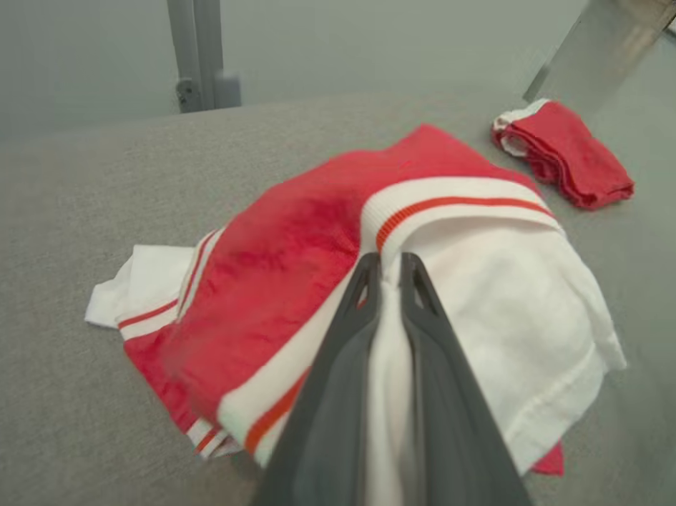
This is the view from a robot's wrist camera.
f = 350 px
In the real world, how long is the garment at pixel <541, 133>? 16.2 cm.
